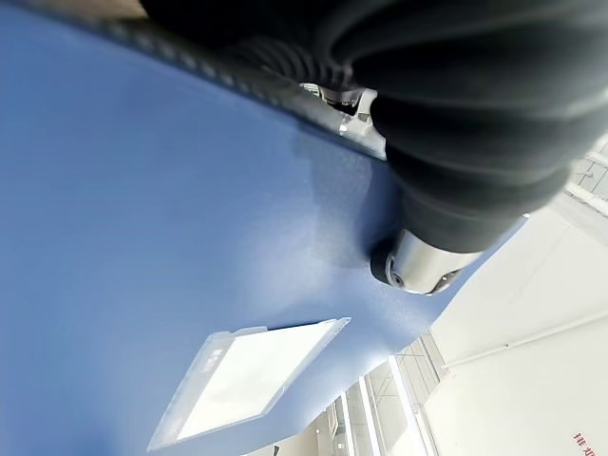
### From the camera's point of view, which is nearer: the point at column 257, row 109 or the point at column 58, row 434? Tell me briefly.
The closer one is the point at column 257, row 109.

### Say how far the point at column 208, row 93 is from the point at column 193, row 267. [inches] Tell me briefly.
That's roughly 2.1 inches.

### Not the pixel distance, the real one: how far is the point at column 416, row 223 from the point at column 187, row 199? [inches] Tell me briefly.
It comes to 2.4 inches.

